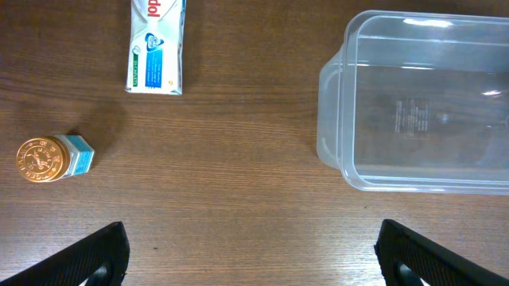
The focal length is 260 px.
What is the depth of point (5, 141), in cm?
26.2
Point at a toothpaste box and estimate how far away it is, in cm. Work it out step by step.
Location: (154, 70)
Opposite edges: (131, 45), (181, 47)
Size in the image = √((181 - 131)² + (47 - 45)²) = 50 px
Physical size ≈ 4.6 cm
Depth = focal length × physical size / size in the image = 260 × 4.6 / 50 = 23.9 cm
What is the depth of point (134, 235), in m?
0.273
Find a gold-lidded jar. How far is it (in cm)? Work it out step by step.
Location: (43, 157)
Opposite edges: (43, 137), (43, 181)
Size in the image = 181 - 137 = 44 px
Physical size ≈ 3.7 cm
Depth = focal length × physical size / size in the image = 260 × 3.7 / 44 = 21.9 cm
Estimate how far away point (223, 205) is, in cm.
28.0
